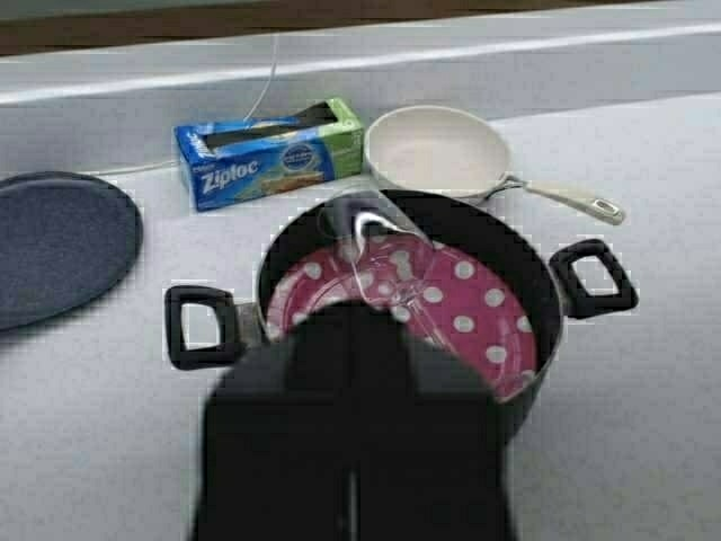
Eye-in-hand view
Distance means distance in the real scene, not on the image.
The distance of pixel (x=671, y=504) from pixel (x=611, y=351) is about 145 mm.
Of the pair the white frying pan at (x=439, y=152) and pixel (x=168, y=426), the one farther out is the white frying pan at (x=439, y=152).
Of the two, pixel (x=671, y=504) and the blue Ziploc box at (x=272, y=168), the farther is the blue Ziploc box at (x=272, y=168).
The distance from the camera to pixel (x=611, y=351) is 662 mm.
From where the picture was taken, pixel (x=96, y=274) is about 671 mm away.
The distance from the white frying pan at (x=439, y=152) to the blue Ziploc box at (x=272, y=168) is 196 mm.
